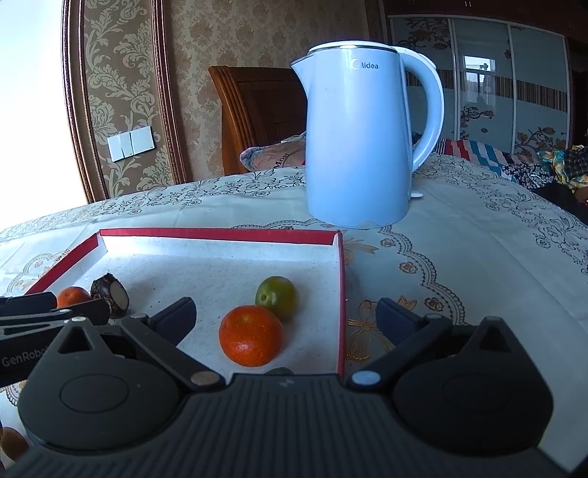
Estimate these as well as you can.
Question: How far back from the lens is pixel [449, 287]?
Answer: 0.218 metres

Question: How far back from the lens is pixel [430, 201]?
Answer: 0.388 metres

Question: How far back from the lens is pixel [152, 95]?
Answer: 0.844 metres

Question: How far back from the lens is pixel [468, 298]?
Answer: 0.202 metres

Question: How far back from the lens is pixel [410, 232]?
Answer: 0.315 metres

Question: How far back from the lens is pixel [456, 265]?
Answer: 0.245 metres

